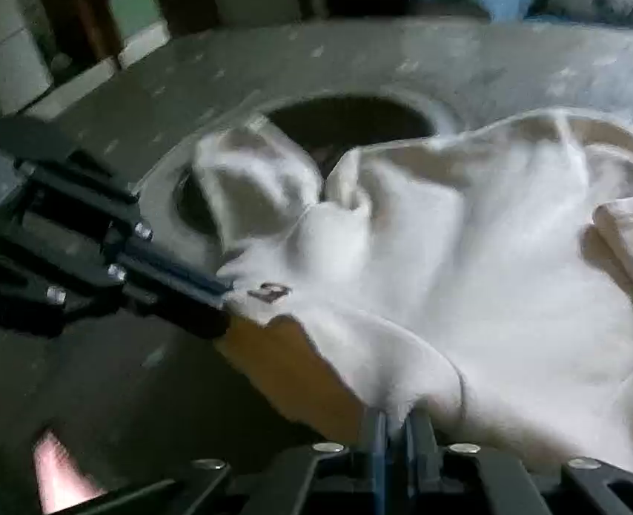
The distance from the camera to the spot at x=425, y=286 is 25.3 cm.
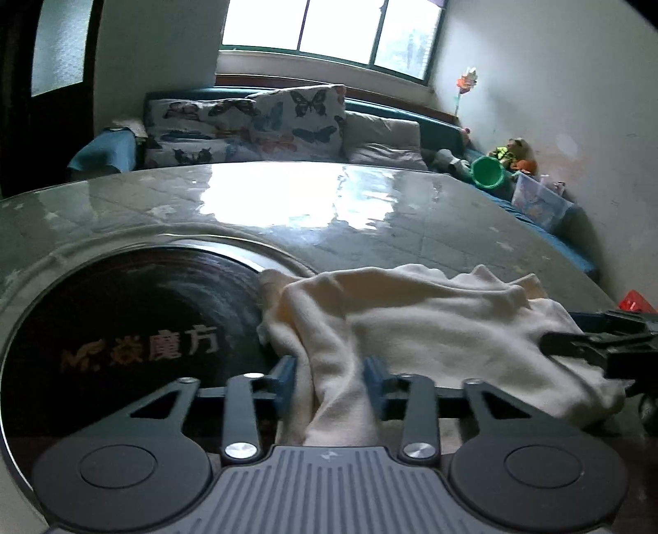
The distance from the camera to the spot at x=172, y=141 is 123.5 cm.
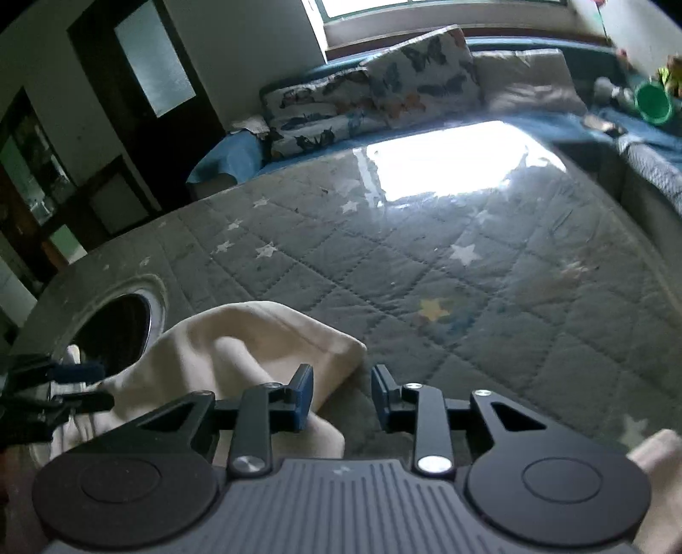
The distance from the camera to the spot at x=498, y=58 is 114.5 cm.
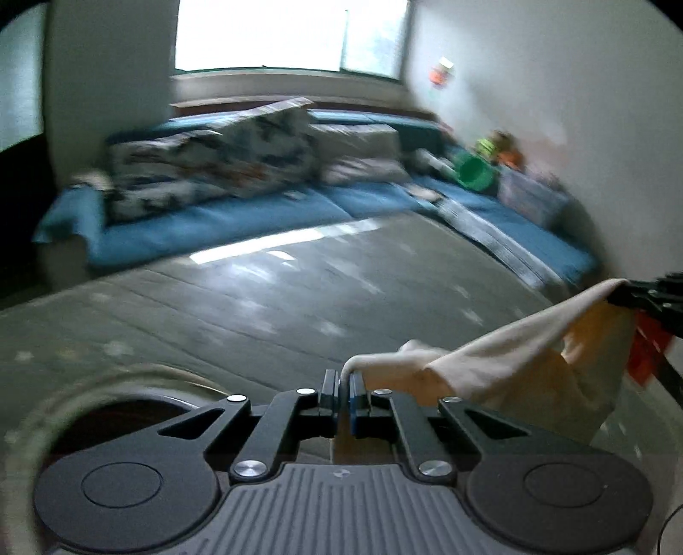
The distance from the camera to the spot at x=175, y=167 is 132.1 cm.
